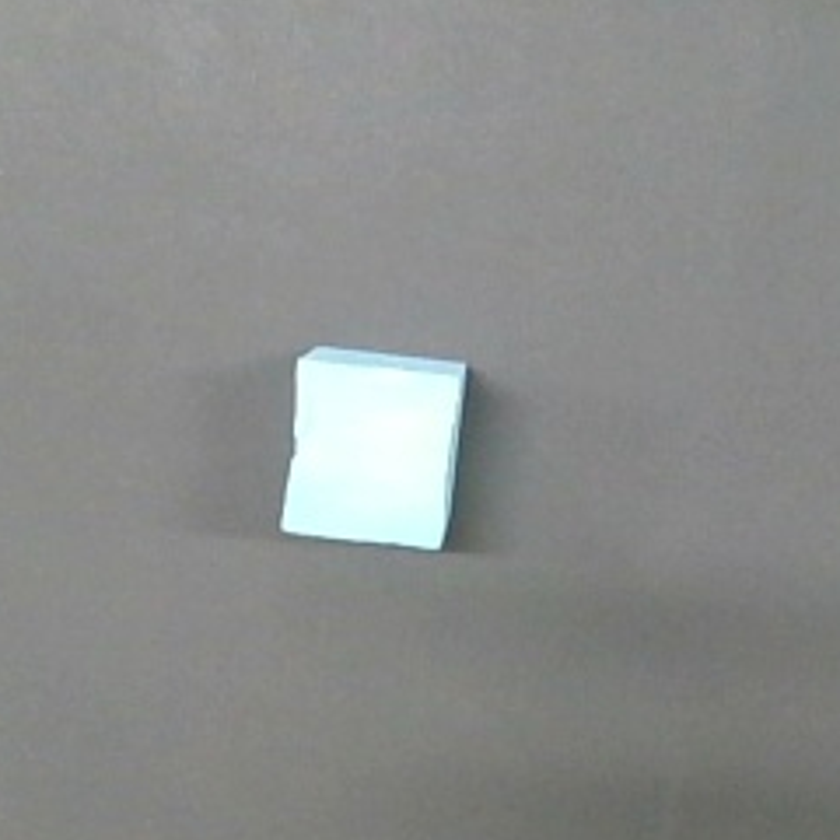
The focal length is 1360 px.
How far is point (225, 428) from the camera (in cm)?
53.8
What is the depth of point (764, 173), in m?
0.502
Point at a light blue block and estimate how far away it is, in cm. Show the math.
Location: (379, 418)
Opposite edges: (364, 539), (384, 355)
Span in the image = sqrt((384 - 364)**2 + (539 - 355)**2) = 185 px
Real span ~ 6.5 cm
Distance from the camera = focal length * real span / span in the image = 1360 * 6.5 / 185 = 47.8 cm
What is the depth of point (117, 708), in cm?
57.1
